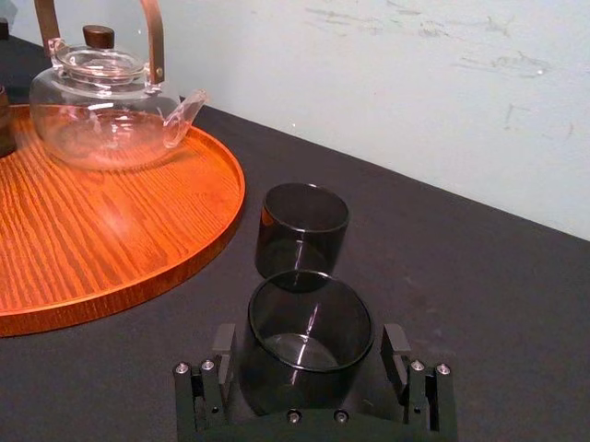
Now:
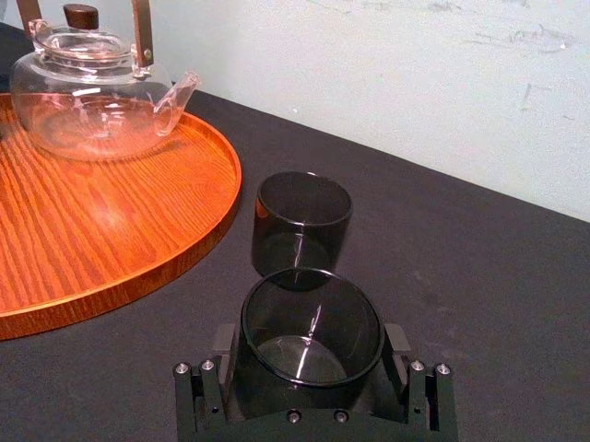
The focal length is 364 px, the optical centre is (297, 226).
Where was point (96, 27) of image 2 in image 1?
[111, 46]
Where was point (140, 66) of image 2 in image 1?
[152, 83]
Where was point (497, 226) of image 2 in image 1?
[482, 236]
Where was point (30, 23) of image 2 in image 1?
[50, 41]
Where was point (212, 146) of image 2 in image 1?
[216, 158]
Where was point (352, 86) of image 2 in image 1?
[348, 103]
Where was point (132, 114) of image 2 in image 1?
[140, 126]
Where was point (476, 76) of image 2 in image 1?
[462, 97]
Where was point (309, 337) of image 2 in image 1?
[306, 335]
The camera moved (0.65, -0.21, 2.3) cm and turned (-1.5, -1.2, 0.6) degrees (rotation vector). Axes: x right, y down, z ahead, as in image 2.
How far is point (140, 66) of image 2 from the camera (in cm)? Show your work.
Same point in image 1: (152, 83)
Lens distortion: small
Without the rotation = (152, 83) rotated by (1.5, 1.2, -0.6) degrees = (158, 75)
Parallax in x = 158 − 140 = 18 px
Pixels from centre = 158 − 297 = -139 px
Depth = (focal length × move right − pixels from centre × move ahead) / parallax = (364 × 0.65 − (-139) × 2.3) / 18 = (236.6 − (-319.7)) / 18 = 556.3 / 18 = 30.9 cm
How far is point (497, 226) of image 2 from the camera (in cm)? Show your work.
Same point in image 1: (482, 236)
Lens distortion: small
Without the rotation = (482, 236) rotated by (1.5, 1.2, -0.6) degrees = (492, 225)
Parallax in x = 492 − 497 = -5 px, too small to triangulate
Depth ≈ 35.3 cm
